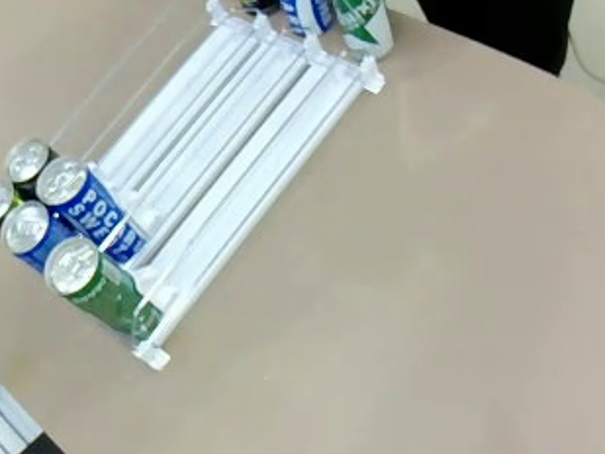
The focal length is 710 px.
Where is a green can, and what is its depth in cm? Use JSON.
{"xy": [85, 274], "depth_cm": 58.2}
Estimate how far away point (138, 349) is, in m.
0.680
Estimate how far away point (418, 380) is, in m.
0.592
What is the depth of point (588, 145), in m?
0.615
